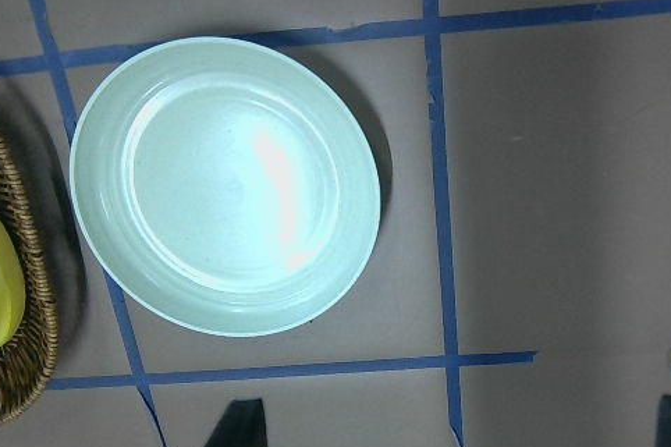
Say how the jaws should travel, in their own frame, to arrive at the plate at (224, 176).
(A) 14.1 centimeters to the left, 3.3 centimeters up, 27.5 centimeters forward
(B) 14.1 centimeters to the right, 3.3 centimeters up, 27.5 centimeters forward
(C) 14.1 centimeters to the right, 3.3 centimeters down, 27.5 centimeters forward
(D) 14.1 centimeters to the left, 3.3 centimeters down, 27.5 centimeters forward
Answer: A
